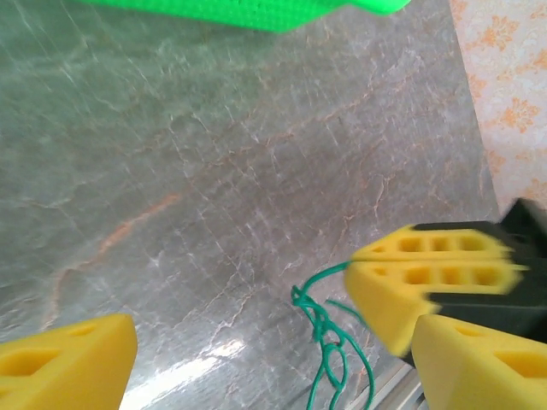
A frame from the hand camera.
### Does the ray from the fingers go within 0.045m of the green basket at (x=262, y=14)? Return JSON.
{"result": false}

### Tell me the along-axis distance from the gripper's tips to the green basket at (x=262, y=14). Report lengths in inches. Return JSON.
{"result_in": 7.1}

